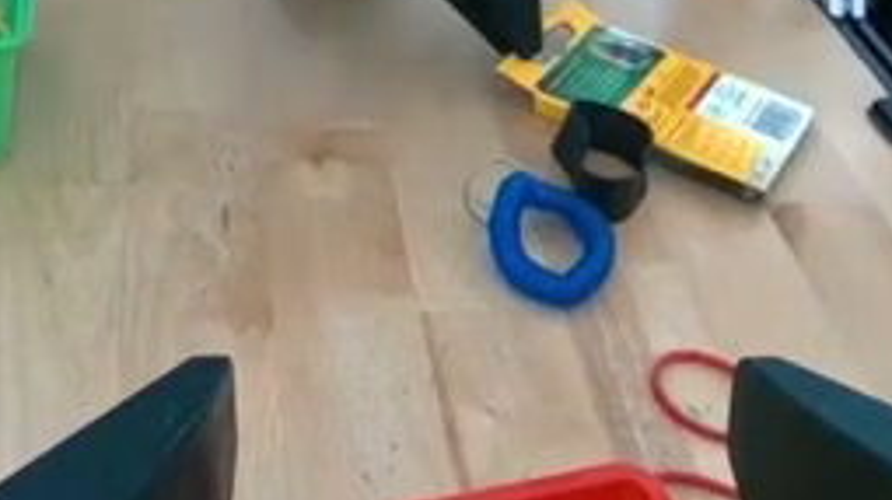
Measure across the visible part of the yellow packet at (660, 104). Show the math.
Physical span ≈ 10.5 cm
Edge pixels: (544, 51), (786, 161)
Apparent span = √((786 - 544)² + (161 - 51)²) = 266 px
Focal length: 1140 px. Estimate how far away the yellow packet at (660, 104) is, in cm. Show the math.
Depth = focal length · physical span / apparent span = 1140 · 10.5 / 266 = 45.0 cm
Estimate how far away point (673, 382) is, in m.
0.352
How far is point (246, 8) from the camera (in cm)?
49.5
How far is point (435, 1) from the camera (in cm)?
51.9
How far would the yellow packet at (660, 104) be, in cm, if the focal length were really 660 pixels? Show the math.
Depth = focal length · physical span / apparent span = 660 · 10.5 / 266 = 26.1 cm
